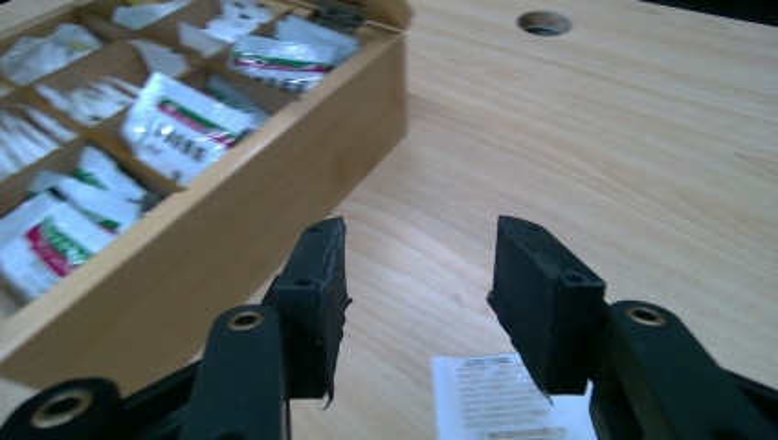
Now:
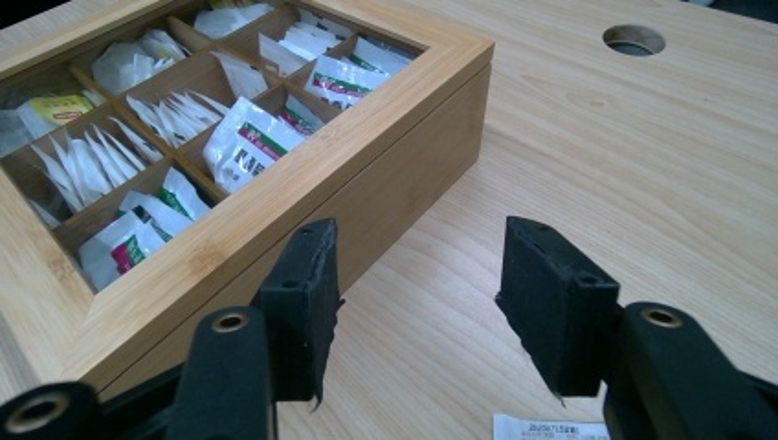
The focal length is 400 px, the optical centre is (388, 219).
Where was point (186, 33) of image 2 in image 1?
[102, 26]
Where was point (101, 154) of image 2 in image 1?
[7, 137]
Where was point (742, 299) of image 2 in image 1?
[647, 231]
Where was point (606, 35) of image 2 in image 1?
[521, 21]
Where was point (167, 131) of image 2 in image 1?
[82, 113]
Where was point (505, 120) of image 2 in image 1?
[431, 97]
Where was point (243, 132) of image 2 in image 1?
[160, 106]
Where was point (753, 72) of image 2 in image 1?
[644, 45]
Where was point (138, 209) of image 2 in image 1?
[53, 190]
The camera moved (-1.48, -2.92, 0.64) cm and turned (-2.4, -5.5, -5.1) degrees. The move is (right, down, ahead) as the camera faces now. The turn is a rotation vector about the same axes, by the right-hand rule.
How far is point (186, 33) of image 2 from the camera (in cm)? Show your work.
Match in image 1: (102, 26)
Lens distortion: small
Without the rotation = (102, 26) rotated by (2.4, 5.5, 5.1) degrees = (169, -5)
Shift in y = -5 - 33 = -38 px
Pixels from centre = -5 - 219 = -224 px
Depth = (focal length * move down - pixels from centre * move ahead) / shift = (400 * (-2.92) - (-224) * 0.64) / (-38) = (-1168 - (-143.36)) / (-38) = -1024.64 / (-38) = 27.0 cm
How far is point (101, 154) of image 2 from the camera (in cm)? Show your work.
Match in image 1: (7, 137)
Lens distortion: small
Without the rotation = (7, 137) rotated by (2.4, 5.5, 5.1) degrees = (79, 97)
Shift in y = 97 - 154 = -57 px
Pixels from centre = 97 - 219 = -122 px
Depth = (focal length * move down - pixels from centre * move ahead) / shift = (400 * (-2.92) - (-122) * 0.64) / (-57) = (-1168 - (-78.08)) / (-57) = -1089.92 / (-57) = 19.1 cm
